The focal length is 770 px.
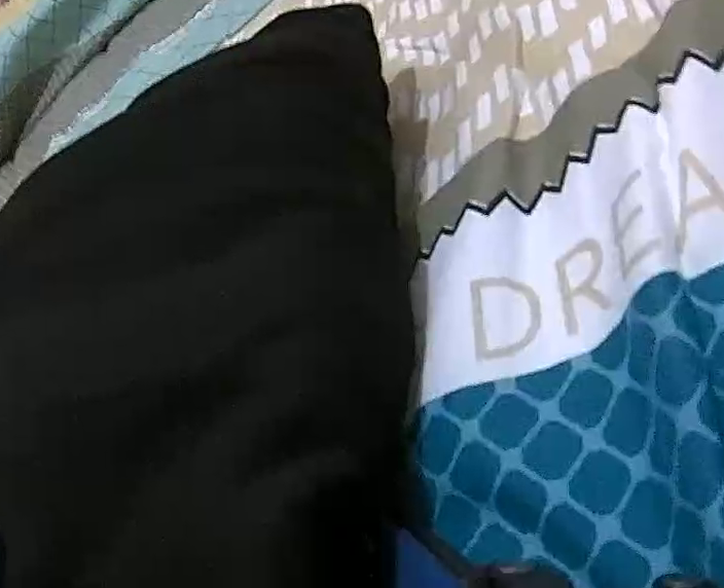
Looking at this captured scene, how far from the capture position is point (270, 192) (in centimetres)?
16.6

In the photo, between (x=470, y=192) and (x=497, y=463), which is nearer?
(x=497, y=463)

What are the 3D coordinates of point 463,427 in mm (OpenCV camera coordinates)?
(20, 25, 145)

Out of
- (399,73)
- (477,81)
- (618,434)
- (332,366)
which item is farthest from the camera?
(399,73)

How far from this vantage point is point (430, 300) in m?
0.17

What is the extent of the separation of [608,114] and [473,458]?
3.11 inches

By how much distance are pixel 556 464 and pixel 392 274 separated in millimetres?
60

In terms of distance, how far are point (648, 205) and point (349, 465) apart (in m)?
0.07

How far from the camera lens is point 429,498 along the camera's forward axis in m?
0.14

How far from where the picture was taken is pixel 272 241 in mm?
163

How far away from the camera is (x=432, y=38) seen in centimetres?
24.4

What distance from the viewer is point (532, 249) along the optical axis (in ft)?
0.52

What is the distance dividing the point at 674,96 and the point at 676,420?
0.227ft

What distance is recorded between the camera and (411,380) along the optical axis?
161mm

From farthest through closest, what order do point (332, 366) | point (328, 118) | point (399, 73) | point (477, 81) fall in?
point (399, 73), point (477, 81), point (328, 118), point (332, 366)

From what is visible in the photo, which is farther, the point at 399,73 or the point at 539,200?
the point at 399,73

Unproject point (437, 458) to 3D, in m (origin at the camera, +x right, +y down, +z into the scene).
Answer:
(0.015, 0.031, 0.146)

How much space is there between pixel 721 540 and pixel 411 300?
9.2 cm

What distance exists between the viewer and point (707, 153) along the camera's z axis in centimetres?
13.5

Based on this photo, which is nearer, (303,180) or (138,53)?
(303,180)

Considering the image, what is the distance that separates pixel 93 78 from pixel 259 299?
0.54 meters

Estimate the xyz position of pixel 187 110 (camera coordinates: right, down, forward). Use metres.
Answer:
(-0.041, -0.045, 0.181)

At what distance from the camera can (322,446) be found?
13.7 centimetres
